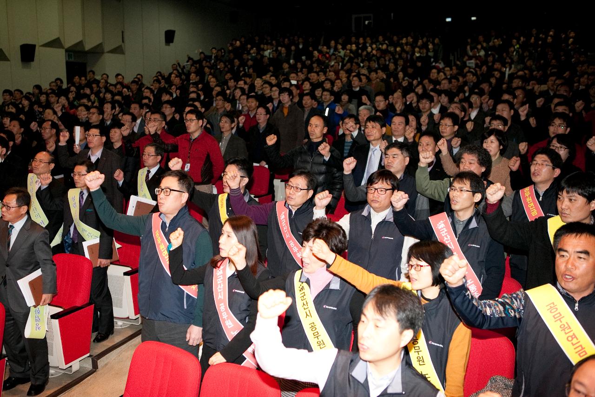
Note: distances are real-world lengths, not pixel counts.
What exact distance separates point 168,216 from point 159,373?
109cm

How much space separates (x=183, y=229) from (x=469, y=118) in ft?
20.3

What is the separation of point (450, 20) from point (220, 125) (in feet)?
55.4

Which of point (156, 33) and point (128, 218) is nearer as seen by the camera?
point (128, 218)

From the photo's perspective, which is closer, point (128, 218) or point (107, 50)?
point (128, 218)

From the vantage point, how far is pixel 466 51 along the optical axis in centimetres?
1747

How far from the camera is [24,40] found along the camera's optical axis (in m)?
13.9

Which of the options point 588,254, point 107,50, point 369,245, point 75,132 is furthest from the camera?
point 107,50

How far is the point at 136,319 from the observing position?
4742 millimetres

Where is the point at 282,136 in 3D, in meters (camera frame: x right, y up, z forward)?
(-0.24, 1.00, 7.89)

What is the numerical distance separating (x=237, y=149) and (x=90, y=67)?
11879mm

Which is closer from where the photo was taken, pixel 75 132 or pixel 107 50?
pixel 75 132

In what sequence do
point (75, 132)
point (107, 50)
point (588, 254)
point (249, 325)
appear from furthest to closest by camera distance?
point (107, 50)
point (75, 132)
point (249, 325)
point (588, 254)

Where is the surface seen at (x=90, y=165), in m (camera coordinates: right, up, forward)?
(-1.84, 0.29, 4.37)

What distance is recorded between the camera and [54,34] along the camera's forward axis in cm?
1449

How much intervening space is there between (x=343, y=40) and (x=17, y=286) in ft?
53.6

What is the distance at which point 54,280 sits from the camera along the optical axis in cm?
377

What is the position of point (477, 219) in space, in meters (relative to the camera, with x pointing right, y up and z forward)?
(1.19, -0.14, 3.25)

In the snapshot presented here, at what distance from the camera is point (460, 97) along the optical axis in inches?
364

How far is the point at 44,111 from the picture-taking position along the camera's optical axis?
9617 millimetres

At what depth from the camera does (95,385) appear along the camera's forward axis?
384 cm

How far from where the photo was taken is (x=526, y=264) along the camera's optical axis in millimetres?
3707

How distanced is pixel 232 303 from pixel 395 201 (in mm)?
1295
